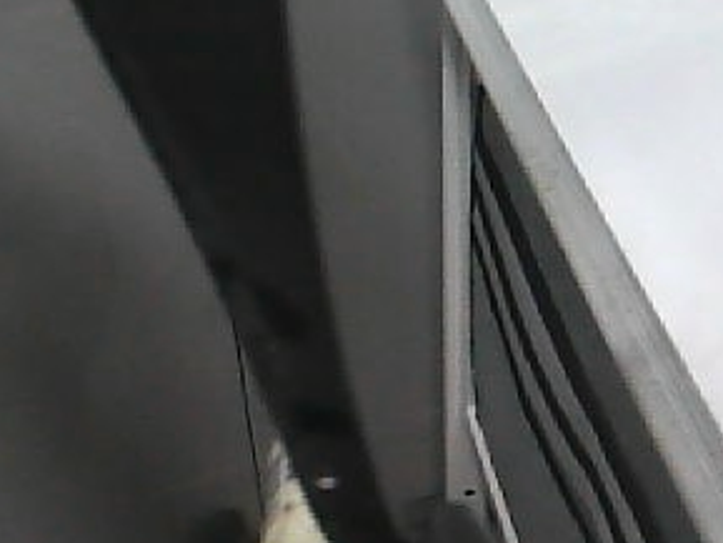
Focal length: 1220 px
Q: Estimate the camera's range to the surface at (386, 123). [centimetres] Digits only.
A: 90.1
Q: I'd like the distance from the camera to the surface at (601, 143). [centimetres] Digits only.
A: 46.4
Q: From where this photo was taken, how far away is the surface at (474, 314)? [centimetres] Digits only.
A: 86.8
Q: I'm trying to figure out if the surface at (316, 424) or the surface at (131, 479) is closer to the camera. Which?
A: surface at (316, 424)
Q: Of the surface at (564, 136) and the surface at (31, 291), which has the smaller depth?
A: surface at (564, 136)
